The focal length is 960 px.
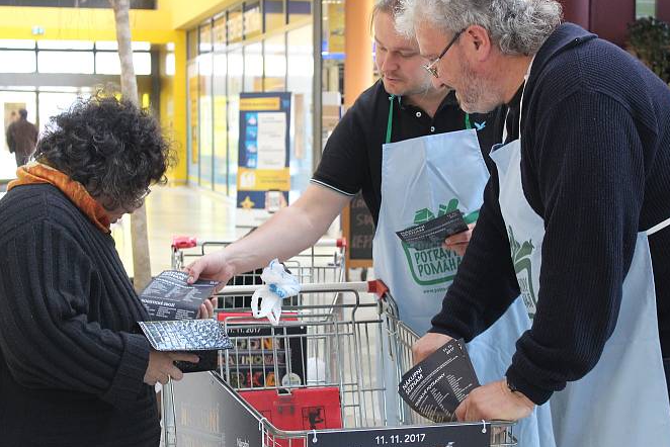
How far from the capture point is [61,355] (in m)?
1.94

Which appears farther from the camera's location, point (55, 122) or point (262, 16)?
point (262, 16)

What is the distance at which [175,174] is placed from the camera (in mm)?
25480

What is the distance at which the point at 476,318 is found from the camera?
2301 millimetres

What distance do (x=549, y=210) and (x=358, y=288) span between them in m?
1.08

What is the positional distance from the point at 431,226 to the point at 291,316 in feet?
2.04

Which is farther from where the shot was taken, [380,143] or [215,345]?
[380,143]

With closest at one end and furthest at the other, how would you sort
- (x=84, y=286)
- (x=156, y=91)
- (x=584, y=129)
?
1. (x=584, y=129)
2. (x=84, y=286)
3. (x=156, y=91)

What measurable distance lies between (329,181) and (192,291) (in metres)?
0.66

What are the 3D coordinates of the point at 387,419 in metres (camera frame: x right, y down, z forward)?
(0.14, 0.54, 2.64)

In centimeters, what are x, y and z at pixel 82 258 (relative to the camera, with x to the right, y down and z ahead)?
(-52, 7, 200)

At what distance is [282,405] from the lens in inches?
102

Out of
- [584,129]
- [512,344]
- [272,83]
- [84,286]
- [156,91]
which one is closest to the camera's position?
[584,129]

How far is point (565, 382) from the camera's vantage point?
1.74 metres

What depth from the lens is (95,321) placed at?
207cm

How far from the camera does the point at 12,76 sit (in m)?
24.7

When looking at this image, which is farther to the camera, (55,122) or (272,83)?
(272,83)

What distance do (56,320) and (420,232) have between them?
3.61 ft

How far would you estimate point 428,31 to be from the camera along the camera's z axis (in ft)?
6.50

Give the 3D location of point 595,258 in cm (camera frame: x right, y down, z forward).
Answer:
(45, 6, 168)

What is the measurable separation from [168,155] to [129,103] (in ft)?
0.49

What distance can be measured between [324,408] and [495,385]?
89 centimetres

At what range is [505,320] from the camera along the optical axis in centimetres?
271
